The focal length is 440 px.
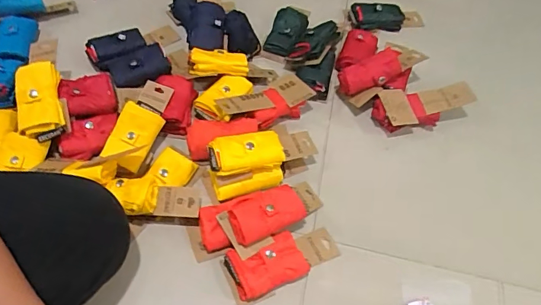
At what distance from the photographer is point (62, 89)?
629 millimetres

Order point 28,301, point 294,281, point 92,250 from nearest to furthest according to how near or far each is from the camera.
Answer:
point 28,301
point 92,250
point 294,281

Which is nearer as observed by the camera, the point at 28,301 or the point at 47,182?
the point at 28,301

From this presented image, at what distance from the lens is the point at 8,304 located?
13.38 inches

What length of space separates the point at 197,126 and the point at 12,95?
27.0 centimetres

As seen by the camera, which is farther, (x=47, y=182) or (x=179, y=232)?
(x=179, y=232)

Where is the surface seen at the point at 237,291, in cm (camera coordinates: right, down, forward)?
(-4.3, 17.9, 57.3)

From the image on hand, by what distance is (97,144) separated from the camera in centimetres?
63.7

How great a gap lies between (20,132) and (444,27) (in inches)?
31.19

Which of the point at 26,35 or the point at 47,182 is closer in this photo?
the point at 47,182

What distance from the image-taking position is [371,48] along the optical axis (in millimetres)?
840

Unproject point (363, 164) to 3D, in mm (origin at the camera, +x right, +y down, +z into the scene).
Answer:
(154, 20, 746)

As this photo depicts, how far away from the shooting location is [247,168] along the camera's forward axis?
62.6 centimetres

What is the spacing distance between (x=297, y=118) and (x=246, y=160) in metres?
0.158

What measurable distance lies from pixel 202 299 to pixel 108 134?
0.906ft

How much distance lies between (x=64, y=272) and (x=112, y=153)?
0.676ft

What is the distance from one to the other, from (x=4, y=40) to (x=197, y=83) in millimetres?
325

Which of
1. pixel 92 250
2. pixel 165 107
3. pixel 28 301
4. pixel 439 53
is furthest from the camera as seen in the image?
pixel 439 53

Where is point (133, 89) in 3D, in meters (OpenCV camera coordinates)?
(-0.221, -0.101, 0.701)

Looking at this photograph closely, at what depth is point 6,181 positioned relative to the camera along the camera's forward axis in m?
0.461

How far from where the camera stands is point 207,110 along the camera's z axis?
694mm

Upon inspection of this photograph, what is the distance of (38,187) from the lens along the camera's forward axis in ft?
1.548

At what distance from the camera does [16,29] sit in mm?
708
